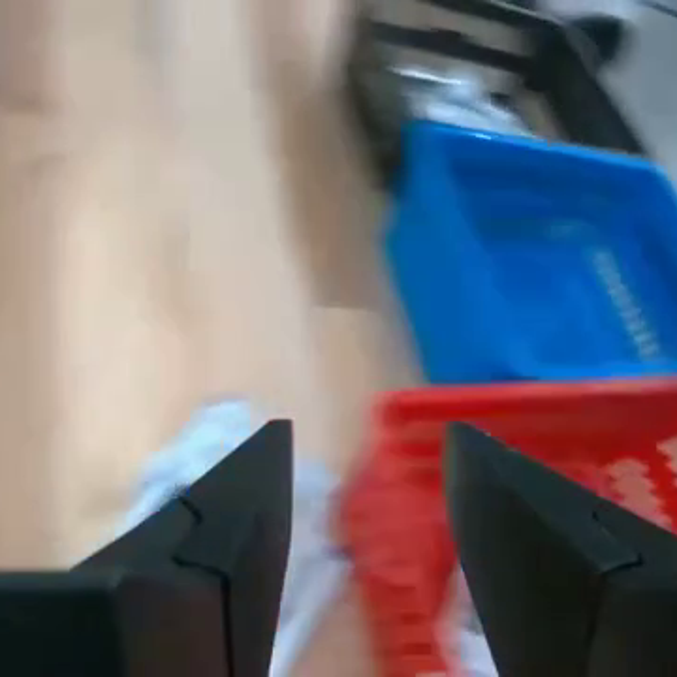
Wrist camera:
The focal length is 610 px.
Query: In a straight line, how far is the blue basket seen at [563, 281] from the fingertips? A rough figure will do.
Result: roughly 0.25 m
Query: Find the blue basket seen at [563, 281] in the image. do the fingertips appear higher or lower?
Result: lower
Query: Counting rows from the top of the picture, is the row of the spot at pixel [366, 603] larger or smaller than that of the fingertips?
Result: larger
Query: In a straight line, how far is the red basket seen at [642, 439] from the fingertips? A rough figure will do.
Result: roughly 0.19 m
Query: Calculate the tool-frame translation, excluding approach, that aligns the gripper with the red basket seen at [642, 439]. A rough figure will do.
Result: right: 0.12 m, down: 0.07 m
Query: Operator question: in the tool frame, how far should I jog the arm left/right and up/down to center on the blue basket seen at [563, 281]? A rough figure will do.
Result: right: 0.12 m, down: 0.03 m
